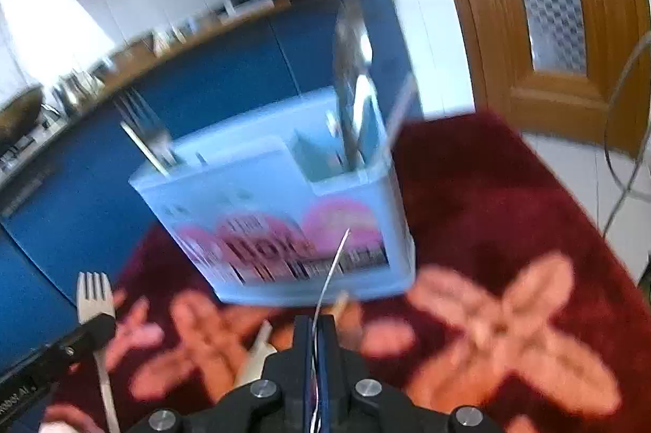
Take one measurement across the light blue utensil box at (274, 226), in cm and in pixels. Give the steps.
Actual span ~ 16.2 cm
Endpoints: (246, 113), (295, 306)
Span in pixels = sqrt((295 - 246)**2 + (306 - 113)**2) = 199 px
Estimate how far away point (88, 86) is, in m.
0.786
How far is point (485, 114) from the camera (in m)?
0.399
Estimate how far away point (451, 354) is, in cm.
18.5
